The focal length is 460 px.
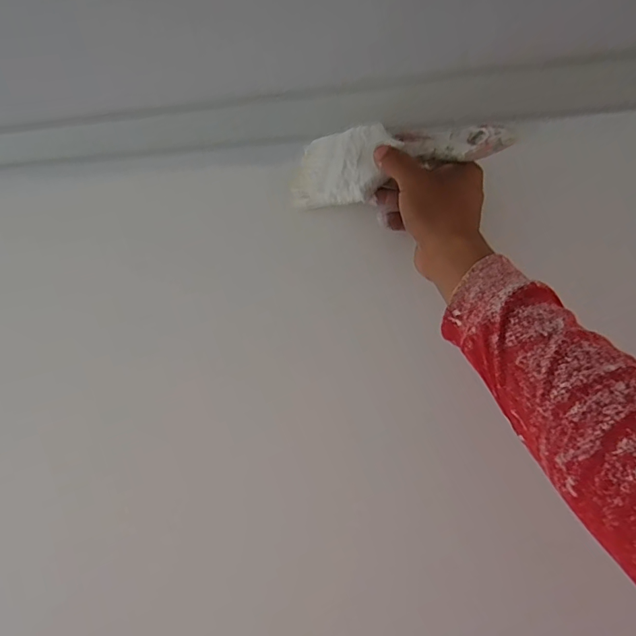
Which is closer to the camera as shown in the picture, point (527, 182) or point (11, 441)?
point (527, 182)

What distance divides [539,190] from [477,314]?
226 mm

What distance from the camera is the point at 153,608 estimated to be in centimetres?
68.1

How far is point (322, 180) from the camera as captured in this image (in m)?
0.443

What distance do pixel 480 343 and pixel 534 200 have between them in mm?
239

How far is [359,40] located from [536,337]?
0.627 metres

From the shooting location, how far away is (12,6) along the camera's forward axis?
1477mm

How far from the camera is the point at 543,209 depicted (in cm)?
46.3

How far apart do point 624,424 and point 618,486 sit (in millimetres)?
30

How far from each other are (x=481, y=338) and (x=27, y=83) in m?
1.872

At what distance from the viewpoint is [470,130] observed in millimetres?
365

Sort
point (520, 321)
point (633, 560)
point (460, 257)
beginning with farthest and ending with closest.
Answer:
point (460, 257)
point (520, 321)
point (633, 560)

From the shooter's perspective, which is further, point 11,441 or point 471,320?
point 11,441

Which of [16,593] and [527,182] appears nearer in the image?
[527,182]

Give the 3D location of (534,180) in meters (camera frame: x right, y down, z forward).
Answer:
(0.217, -0.138, 0.463)

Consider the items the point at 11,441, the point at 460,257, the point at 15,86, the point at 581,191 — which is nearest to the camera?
the point at 460,257

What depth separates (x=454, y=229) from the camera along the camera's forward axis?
0.349 metres

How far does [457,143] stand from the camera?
1.204 ft

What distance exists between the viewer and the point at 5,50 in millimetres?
1522

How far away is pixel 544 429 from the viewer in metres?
0.264

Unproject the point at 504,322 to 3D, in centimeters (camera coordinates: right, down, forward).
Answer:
(11.8, 0.3, 29.3)

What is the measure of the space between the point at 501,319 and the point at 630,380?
3.04 inches

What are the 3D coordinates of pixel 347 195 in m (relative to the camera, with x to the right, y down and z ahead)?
(0.028, -0.113, 0.426)
